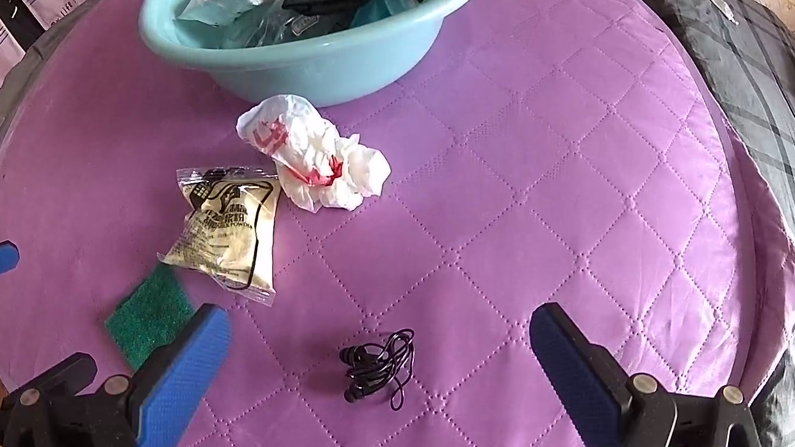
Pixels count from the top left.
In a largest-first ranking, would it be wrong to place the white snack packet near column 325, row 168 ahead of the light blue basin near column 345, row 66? yes
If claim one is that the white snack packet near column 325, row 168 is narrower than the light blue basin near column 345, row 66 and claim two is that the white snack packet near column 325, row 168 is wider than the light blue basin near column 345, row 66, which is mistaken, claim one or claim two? claim two
